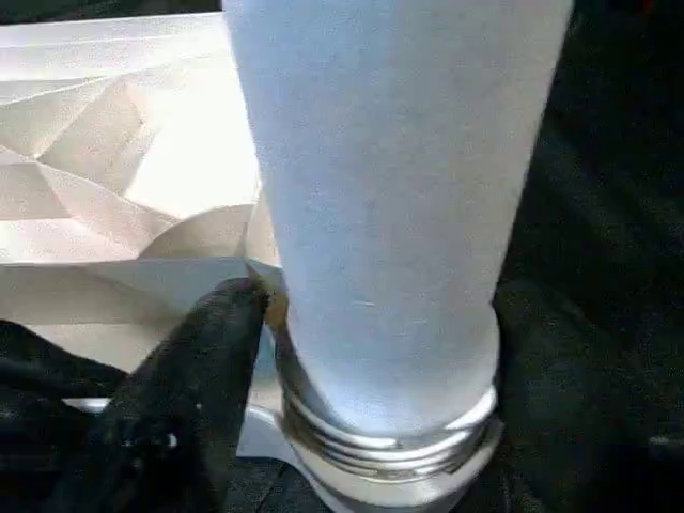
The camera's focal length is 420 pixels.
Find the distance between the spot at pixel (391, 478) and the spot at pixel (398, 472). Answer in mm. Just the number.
2
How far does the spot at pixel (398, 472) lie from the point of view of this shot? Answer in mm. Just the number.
88
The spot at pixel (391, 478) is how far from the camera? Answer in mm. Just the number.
89
